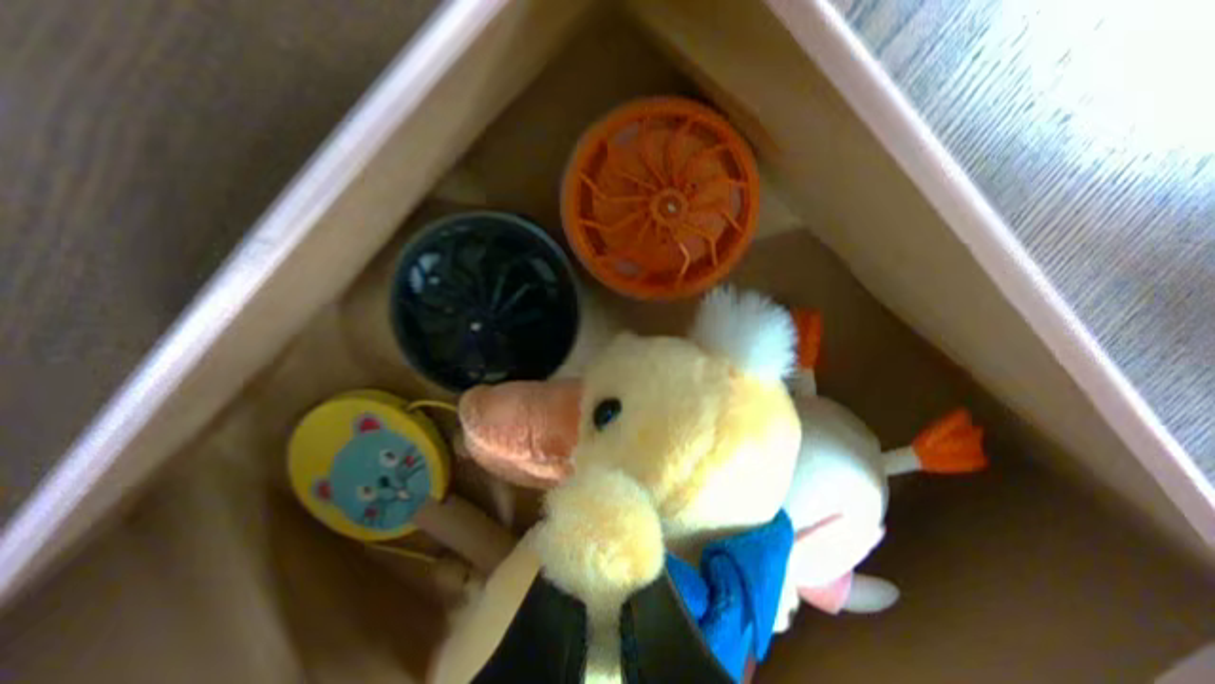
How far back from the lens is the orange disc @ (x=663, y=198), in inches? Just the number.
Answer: 6.3
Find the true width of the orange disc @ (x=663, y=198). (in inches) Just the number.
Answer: 2.0
